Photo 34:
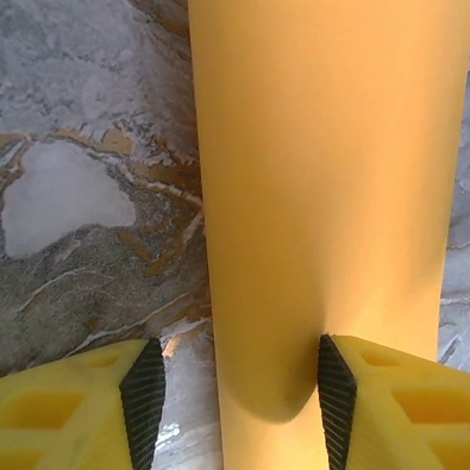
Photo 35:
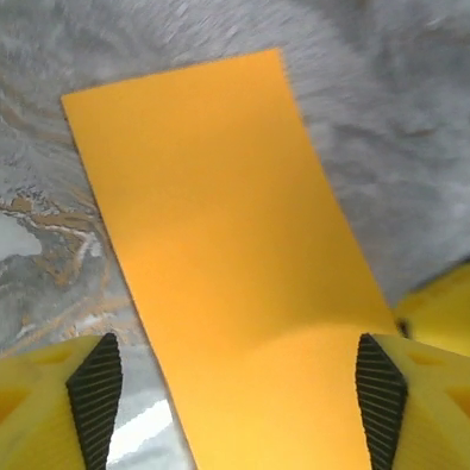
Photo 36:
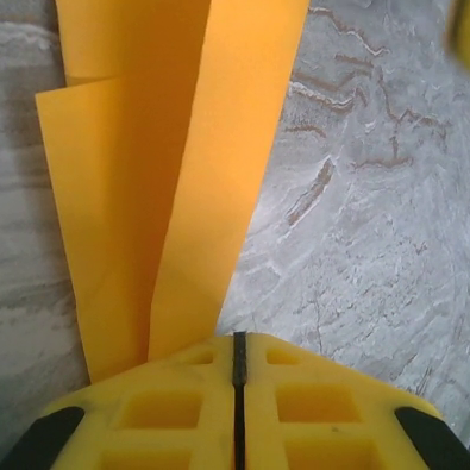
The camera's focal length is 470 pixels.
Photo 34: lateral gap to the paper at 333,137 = 2 centimeters to the right.
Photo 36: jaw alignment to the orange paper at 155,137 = 1 centimeter to the left; 5 centimeters up.
